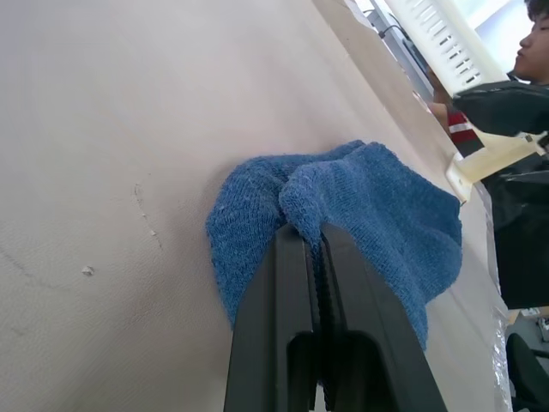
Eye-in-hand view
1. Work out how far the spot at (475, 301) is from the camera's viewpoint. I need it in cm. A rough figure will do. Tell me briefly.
25 cm or so.
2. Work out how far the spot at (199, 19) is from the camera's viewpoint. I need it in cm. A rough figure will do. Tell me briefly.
18 cm or so.
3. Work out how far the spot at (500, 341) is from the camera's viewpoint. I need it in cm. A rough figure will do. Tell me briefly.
25 cm or so.
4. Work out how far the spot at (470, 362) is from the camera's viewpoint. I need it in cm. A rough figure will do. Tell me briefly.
20 cm or so.
